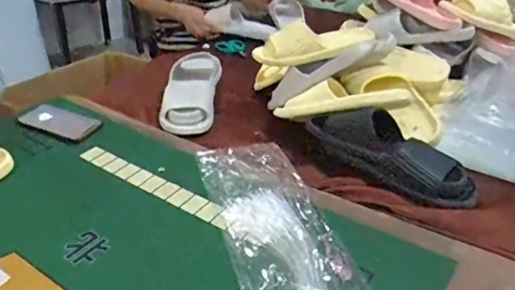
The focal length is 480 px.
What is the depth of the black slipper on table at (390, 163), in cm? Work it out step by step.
Endpoints: (326, 114), (476, 203)
True size ≈ 28.8 cm
Apparent size = √((476 - 326)² + (203 - 114)²) = 174 px
Distance from the camera = focal length · true size / apparent size = 480 · 28.8 / 174 = 79.4 cm
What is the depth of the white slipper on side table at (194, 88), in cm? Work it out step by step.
Endpoints: (197, 51), (183, 135)
True size ≈ 18.1 cm
Apparent size = √((197 - 183)² + (135 - 51)²) = 85 px
Distance from the camera = focal length · true size / apparent size = 480 · 18.1 / 85 = 102.2 cm
